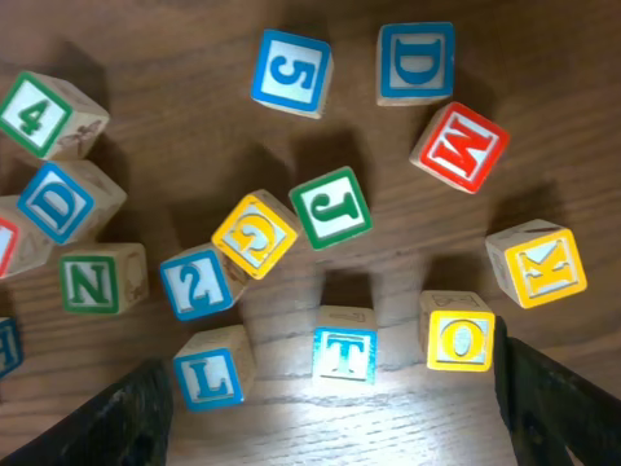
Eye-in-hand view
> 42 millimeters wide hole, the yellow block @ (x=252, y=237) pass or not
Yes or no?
yes
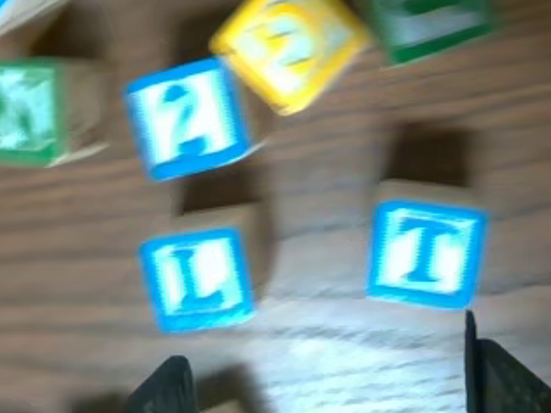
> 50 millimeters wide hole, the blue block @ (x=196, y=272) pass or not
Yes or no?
yes
